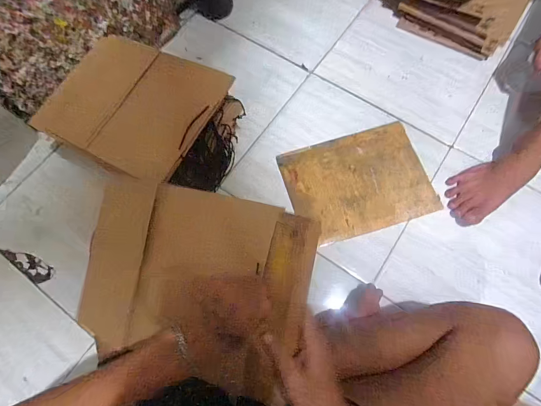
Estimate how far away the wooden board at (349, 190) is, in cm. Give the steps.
Opposite edges: (291, 205), (422, 164)
Actual size: about 31.3 cm
Size in the image = sqrt((422 - 291)^2 + (205 - 164)^2) = 137 px
Focal length: about 300 px
Depth = focal length * actual size / size in the image = 300 * 31.3 / 137 = 68.5 cm
